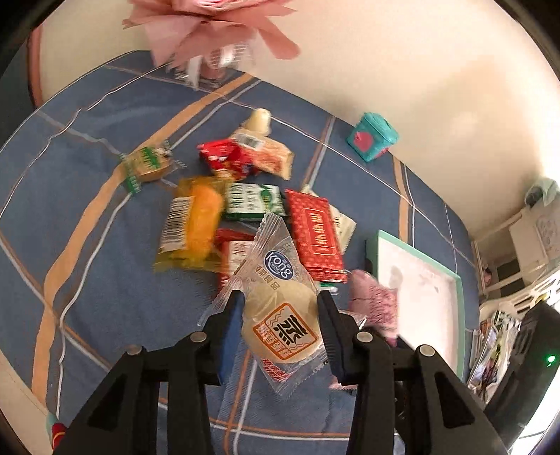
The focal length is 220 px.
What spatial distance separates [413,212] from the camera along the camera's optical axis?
1.347ft

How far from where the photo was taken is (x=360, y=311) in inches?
6.39

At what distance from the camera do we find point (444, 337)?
29.0 centimetres

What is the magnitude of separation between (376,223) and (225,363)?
334 mm

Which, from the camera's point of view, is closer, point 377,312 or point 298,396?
point 377,312

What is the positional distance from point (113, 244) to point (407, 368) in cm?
25.4

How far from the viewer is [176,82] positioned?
337 millimetres

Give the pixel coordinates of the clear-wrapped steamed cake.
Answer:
(283,323)

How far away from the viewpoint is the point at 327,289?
0.221 m

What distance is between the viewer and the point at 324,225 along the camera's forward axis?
249 mm

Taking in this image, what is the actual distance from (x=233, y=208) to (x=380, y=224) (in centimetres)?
24.9

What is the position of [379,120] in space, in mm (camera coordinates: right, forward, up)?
(203, 375, 222)

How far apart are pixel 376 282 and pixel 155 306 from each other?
20.5 centimetres

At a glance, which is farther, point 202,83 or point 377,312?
point 202,83

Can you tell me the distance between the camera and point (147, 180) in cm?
21.8

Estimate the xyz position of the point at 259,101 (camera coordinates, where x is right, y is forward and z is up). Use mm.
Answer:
(-40, 386, 254)

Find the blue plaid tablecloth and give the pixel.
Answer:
[85,281]

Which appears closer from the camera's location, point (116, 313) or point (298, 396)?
point (116, 313)

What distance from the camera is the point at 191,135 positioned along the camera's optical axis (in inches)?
11.12
